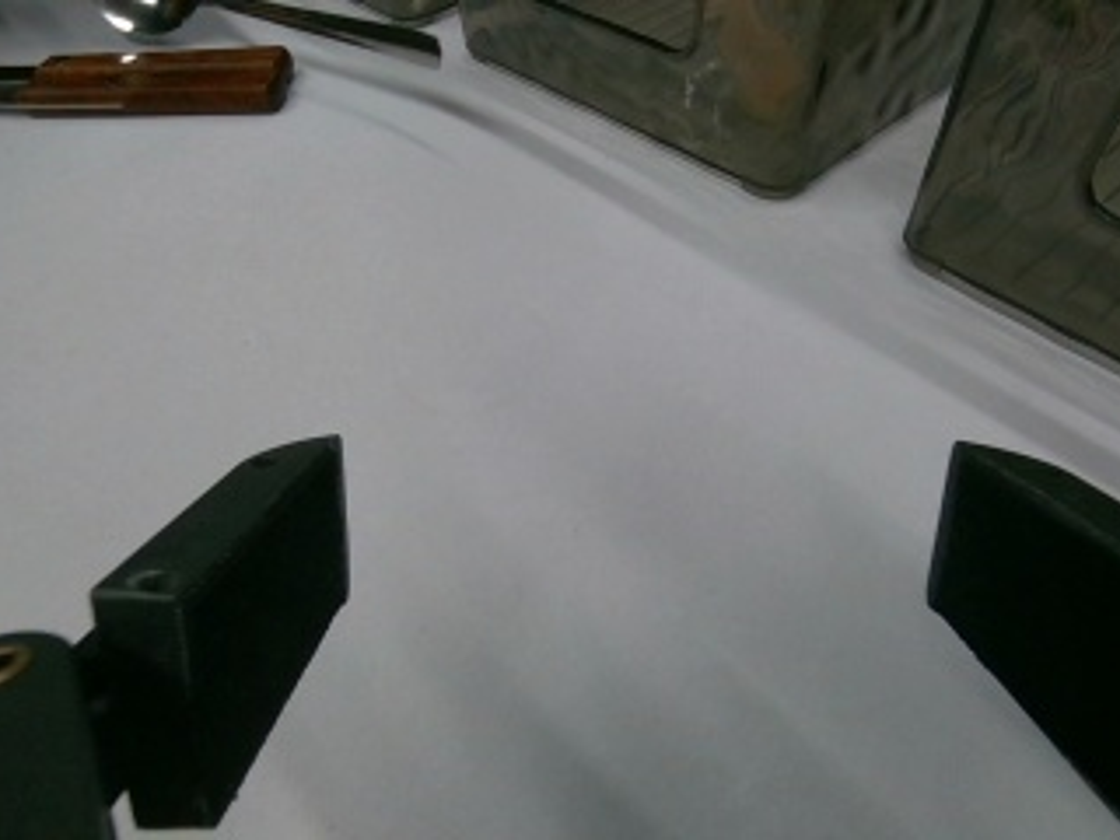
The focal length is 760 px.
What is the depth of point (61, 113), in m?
0.282
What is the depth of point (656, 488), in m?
0.155
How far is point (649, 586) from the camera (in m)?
0.141
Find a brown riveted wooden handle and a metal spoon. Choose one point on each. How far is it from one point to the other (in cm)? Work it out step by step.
Brown riveted wooden handle: at (180, 78), depth ≈ 27.3 cm
Metal spoon: at (390, 43), depth ≈ 28.9 cm
Gap in the image plane ≈ 7.5 cm
Depth gap = 28.9 − 27.3 = 1.6 cm
Distance = √(gap in the image plane² + depth gap²) = √(7.5² + 1.6²) = 7.7 cm
